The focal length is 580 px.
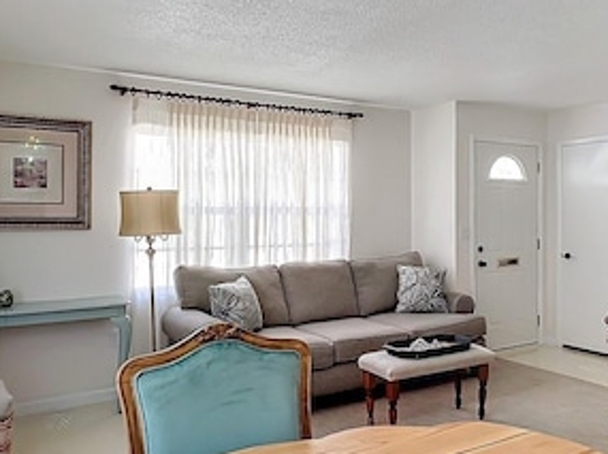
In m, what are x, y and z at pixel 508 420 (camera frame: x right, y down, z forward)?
(1.29, 1.21, 3.64)

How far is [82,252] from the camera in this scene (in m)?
4.18

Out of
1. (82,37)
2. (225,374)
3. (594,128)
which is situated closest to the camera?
(225,374)

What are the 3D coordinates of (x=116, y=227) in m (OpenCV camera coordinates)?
(-1.35, -0.01, 4.29)

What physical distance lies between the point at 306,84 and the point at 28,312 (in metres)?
2.49

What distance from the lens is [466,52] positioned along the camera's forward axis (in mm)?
3576

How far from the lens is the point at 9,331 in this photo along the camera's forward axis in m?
3.94

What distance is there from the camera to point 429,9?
2.83m

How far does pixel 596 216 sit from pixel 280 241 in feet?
9.67

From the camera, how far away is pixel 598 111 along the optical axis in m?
5.28

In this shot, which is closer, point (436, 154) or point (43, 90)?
point (43, 90)

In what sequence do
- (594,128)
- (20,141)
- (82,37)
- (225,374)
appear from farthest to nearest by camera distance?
(594,128) → (20,141) → (82,37) → (225,374)

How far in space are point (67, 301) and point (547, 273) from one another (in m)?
4.40

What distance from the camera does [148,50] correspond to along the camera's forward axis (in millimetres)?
3595

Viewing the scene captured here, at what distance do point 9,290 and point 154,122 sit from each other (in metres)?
1.52

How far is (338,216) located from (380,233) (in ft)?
1.70

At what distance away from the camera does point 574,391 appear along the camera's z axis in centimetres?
418

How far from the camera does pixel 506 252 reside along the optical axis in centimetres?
560

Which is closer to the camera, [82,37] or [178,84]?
[82,37]

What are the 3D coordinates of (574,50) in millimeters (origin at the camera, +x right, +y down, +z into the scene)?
(1669, -1090, 3497)

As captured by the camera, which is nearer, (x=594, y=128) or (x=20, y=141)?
(x=20, y=141)

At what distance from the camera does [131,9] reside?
9.43 feet

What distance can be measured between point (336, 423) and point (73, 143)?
8.53 ft
